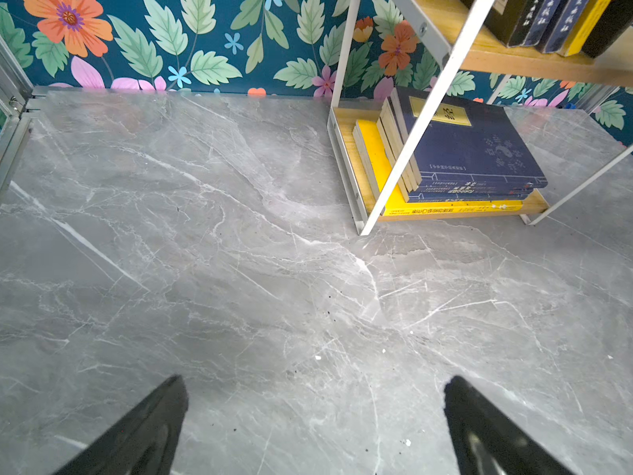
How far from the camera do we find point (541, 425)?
0.261m

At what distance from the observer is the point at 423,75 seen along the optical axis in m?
0.516

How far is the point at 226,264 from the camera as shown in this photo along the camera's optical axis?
0.290 metres

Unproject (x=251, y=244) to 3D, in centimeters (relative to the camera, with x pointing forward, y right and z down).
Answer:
(30.8, -7.5, 0.7)

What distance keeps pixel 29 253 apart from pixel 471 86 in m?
0.764

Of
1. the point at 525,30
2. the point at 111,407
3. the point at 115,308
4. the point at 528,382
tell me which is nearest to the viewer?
the point at 525,30

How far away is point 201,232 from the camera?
305 millimetres

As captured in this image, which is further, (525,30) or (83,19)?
(83,19)

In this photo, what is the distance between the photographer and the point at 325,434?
0.226m

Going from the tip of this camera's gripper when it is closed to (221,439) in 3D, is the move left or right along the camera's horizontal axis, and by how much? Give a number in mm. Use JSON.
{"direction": "left", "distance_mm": 77}

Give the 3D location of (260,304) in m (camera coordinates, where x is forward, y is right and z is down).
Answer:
(0.274, -0.057, 0.065)

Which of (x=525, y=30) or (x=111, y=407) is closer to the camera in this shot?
(x=525, y=30)

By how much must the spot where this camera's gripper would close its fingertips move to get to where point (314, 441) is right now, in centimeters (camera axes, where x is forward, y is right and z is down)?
(12.8, -0.3, 11.0)

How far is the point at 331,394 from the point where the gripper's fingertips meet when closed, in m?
0.170

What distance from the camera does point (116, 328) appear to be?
0.241 meters

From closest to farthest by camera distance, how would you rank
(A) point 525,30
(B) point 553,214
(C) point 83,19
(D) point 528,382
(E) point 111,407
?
(A) point 525,30 → (E) point 111,407 → (D) point 528,382 → (C) point 83,19 → (B) point 553,214

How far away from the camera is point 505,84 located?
23.33 inches

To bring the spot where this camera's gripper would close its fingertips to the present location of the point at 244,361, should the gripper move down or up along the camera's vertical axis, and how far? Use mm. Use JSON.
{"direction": "down", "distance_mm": 56}

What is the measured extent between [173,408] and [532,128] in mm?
787

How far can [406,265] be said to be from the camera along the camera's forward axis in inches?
12.96

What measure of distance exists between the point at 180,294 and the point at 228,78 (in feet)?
1.146

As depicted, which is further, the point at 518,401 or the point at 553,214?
the point at 553,214

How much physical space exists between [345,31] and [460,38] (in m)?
0.197

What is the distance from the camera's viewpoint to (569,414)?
10.69 inches

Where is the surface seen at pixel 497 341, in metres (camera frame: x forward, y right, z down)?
(0.298, 0.206, 0.111)

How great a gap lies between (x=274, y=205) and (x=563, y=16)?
0.293 m

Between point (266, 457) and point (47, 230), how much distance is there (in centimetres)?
30.0
